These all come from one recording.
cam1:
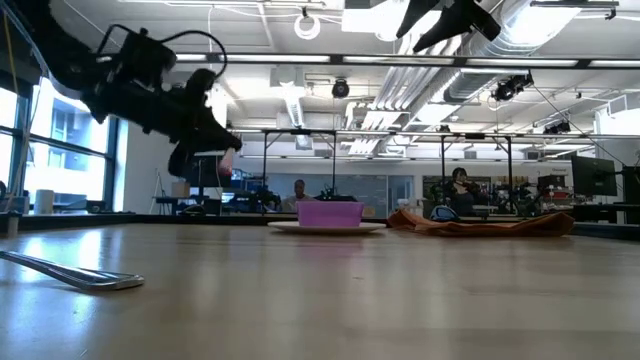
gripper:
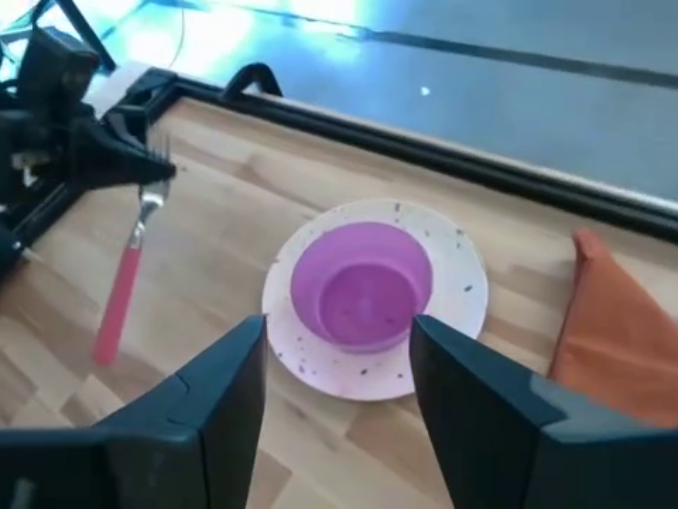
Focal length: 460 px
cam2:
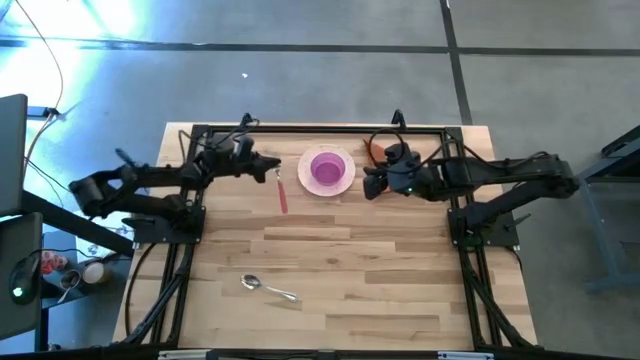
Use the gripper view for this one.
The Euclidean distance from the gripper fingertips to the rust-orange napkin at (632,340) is 33.7 cm.
